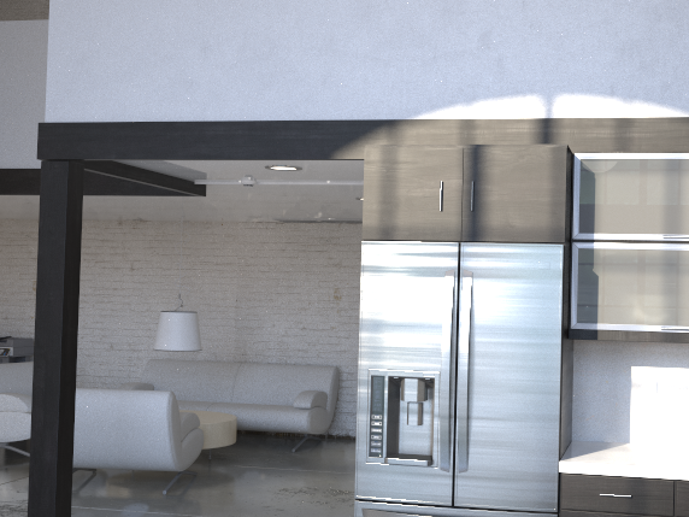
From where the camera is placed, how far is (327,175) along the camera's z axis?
267 inches

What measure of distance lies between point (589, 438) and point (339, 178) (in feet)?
8.97

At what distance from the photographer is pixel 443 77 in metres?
5.15

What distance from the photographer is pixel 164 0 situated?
558 cm

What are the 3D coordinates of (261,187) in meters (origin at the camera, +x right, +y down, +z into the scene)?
(-0.59, -0.51, 7.72)

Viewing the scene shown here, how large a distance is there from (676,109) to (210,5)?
2.39m

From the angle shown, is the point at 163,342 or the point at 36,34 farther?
the point at 163,342

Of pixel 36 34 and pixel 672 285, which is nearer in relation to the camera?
pixel 672 285

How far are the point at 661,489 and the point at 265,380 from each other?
736 centimetres

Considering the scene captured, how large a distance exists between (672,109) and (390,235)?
57.8 inches

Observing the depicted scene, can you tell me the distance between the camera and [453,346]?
14.4 feet

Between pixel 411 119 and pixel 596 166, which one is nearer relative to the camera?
pixel 596 166

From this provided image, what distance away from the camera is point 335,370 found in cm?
1114

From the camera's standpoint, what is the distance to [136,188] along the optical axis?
777cm

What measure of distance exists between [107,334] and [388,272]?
8.20 meters

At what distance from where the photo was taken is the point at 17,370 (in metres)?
10.5

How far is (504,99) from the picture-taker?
5.06 metres

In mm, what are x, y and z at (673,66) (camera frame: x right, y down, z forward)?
(1522, -887, 4841)

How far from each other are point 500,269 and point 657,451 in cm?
111

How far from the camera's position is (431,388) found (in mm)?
4529

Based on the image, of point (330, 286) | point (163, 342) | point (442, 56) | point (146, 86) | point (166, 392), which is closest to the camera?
point (442, 56)

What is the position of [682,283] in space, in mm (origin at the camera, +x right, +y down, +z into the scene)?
(1441, 108, 4467)

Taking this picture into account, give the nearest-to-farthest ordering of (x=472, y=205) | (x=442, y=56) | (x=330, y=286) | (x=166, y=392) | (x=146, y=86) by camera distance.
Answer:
1. (x=472, y=205)
2. (x=442, y=56)
3. (x=146, y=86)
4. (x=166, y=392)
5. (x=330, y=286)
